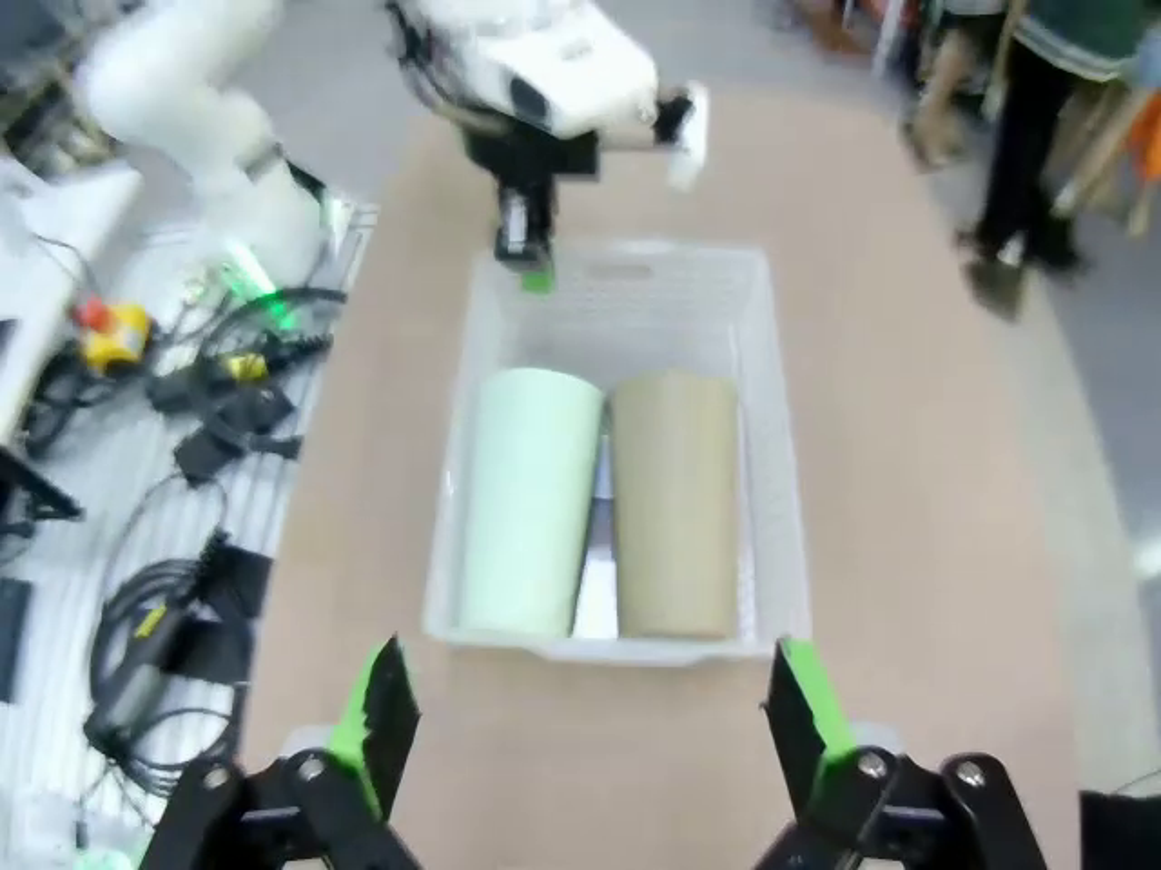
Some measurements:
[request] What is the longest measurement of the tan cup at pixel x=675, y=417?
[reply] Approximately 0.153 meters.
